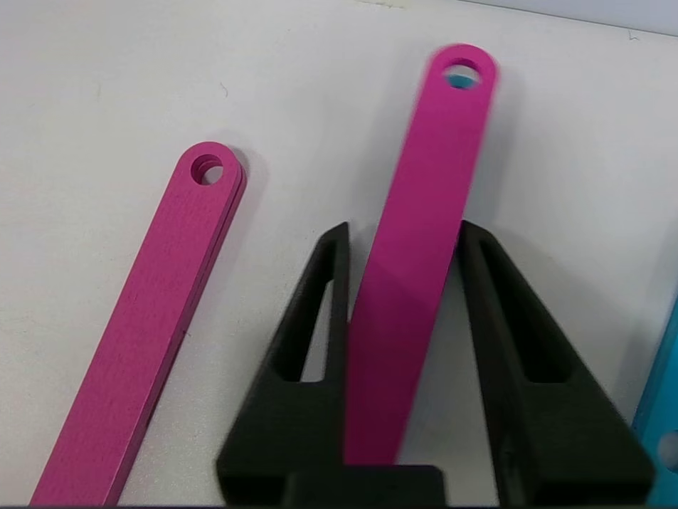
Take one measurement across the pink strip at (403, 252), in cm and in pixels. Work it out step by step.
True size: about 1.9 cm
Edge pixels: (372, 244), (450, 265)
Apparent size = sqrt((450 - 372)^2 + (265 - 244)^2) = 81 px
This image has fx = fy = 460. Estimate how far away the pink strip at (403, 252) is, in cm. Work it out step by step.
Depth = focal length * true size / apparent size = 460 * 1.9 / 81 = 10.8 cm
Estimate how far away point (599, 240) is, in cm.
12.3
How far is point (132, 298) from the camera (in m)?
0.116
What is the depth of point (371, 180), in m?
0.128
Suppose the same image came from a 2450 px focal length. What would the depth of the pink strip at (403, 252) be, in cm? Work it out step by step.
Depth = focal length * true size / apparent size = 2450 * 1.9 / 81 = 57.5 cm
